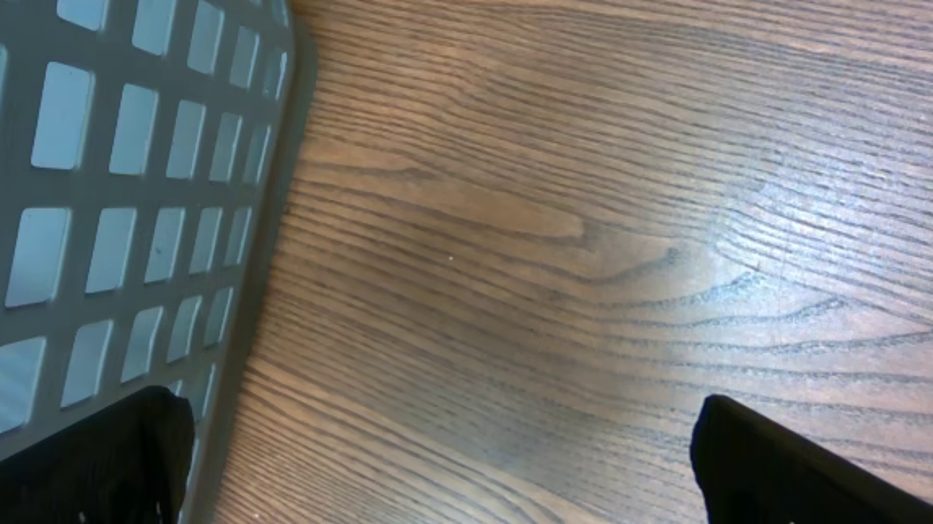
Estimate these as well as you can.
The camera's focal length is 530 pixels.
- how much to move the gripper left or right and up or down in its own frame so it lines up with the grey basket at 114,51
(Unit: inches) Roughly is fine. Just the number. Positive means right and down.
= (-3, -2)
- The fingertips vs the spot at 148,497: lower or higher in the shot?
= higher
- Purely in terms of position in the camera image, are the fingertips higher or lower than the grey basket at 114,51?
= lower
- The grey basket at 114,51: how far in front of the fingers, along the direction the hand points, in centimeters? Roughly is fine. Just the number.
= 7
